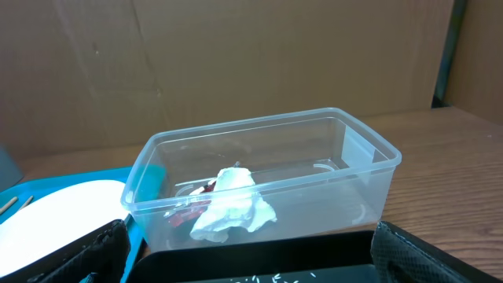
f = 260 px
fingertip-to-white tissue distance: 196 millimeters.
